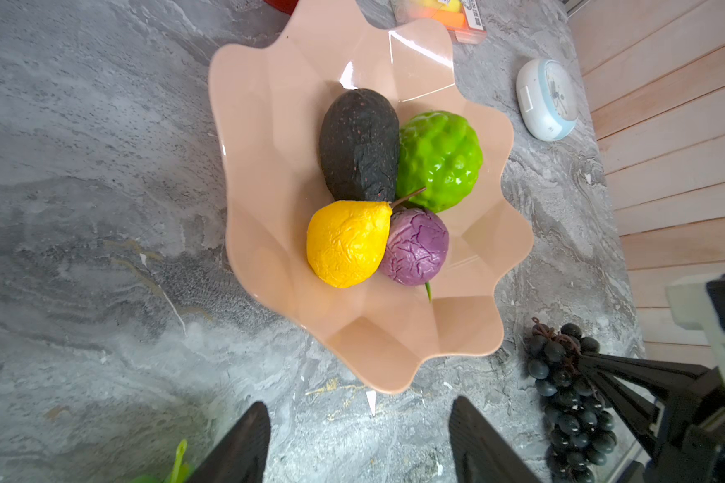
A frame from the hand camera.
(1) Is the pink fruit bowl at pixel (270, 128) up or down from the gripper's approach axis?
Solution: up
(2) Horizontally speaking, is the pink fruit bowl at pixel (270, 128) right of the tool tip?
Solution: no
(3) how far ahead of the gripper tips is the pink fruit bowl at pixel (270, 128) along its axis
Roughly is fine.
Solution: 13 cm
